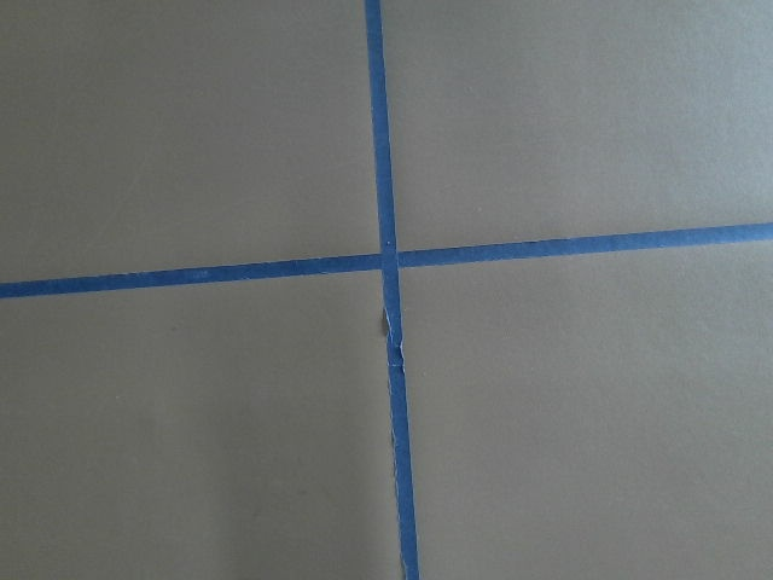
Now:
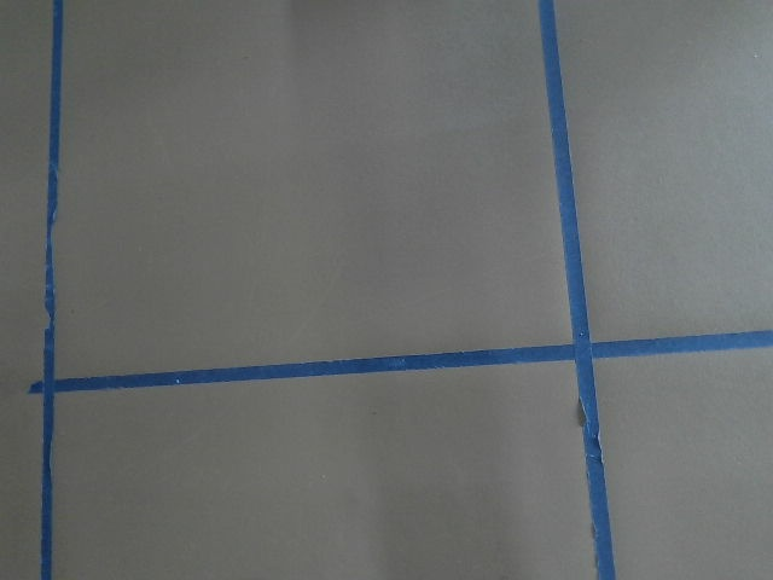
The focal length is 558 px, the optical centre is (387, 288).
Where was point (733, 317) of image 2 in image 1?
[533, 226]
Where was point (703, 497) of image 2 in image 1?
[498, 402]
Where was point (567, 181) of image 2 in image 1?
[379, 86]
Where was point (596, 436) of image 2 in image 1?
[398, 346]
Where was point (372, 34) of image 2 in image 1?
out of view
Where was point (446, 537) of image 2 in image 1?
[246, 454]
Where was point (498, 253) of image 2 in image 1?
[308, 159]
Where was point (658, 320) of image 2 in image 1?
[463, 229]
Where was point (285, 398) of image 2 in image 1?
[76, 314]
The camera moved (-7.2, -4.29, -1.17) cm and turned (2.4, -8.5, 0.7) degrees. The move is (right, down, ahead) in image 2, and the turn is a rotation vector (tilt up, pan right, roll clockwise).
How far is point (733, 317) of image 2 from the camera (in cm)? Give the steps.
In image 1: (533, 226)
Lens distortion: small
Corrected for the turn = (533, 226) rotated by (-2.4, 8.5, -0.7) degrees = (624, 245)
Parallax in x = 624 - 733 = -109 px
Pixels from centre = 624 - 387 = 237 px
Depth = (focal length * move right - pixels from centre * move ahead) / parallax = (558 * (-7.2) - 237 * (-1.17)) / (-109) = (-4017.6 - (-277.29)) / (-109) = -3740.31 / (-109) = 34.3 cm
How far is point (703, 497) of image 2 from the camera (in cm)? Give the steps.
In image 1: (498, 402)
Lens distortion: small
Corrected for the turn = (498, 402) rotated by (-2.4, 8.5, -0.7) degrees = (591, 430)
Parallax in x = 591 - 703 = -112 px
Pixels from centre = 591 - 387 = 204 px
Depth = (focal length * move right - pixels from centre * move ahead) / parallax = (558 * (-7.2) - 204 * (-1.17)) / (-112) = (-4017.6 - (-238.68)) / (-112) = -3778.92 / (-112) = 33.7 cm
